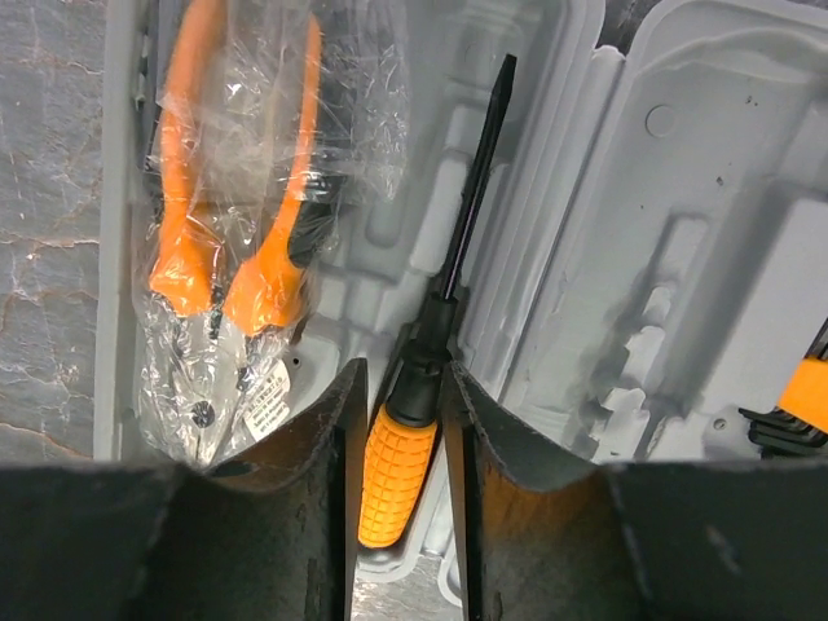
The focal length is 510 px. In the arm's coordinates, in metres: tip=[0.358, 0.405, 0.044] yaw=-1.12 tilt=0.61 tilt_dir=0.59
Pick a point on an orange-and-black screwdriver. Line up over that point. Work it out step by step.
Orange-and-black screwdriver: pixel (404, 432)
Spot straight below the gripper: (408, 359)
Error right in the picture ≈ -0.001 m
Error up in the picture ≈ -0.023 m
Picture right, in the arm's axes = (cos(yaw), sin(yaw)) = (cos(-1.12), sin(-1.12)) = (0.436, -0.900)
Picture up, in the arm's axes = (-sin(yaw), cos(yaw)) = (0.900, 0.436)
Move = error right × picture right + error up × picture up = -0.001 × (0.436, -0.900) + (-0.023) × (0.900, 0.436) = (-0.021, -0.009) m
New position = tip + move = (0.358, 0.405) + (-0.021, -0.009) = (0.337, 0.396) m
Length of the move = √((-0.021)² + (-0.009)²) = 0.023 m
Lined up before the move (within 0.02 m)? 0.023 ≥ 0.02, so no
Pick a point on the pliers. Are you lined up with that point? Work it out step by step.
Pliers: pixel (228, 313)
Spot straight below the gripper: (408, 359)
Error right in the picture ≈ -0.055 m
Error up in the picture ≈ 0.015 m
Picture right, in the arm's axes = (cos(yaw), sin(yaw)) = (cos(-1.12), sin(-1.12)) = (0.436, -0.900)
Picture up, in the arm's axes = (-sin(yaw), cos(yaw)) = (0.900, 0.436)
Move = error right × picture right + error up × picture up = -0.055 × (0.436, -0.900) + 0.015 × (0.900, 0.436) = (-0.010, 0.056) m
New position = tip + move = (0.358, 0.405) + (-0.010, 0.056) = (0.348, 0.461) m
Length of the move = √((-0.010)² + 0.056²) = 0.057 m
Lined up (within 0.02 m)? 0.057 ≥ 0.02, so no
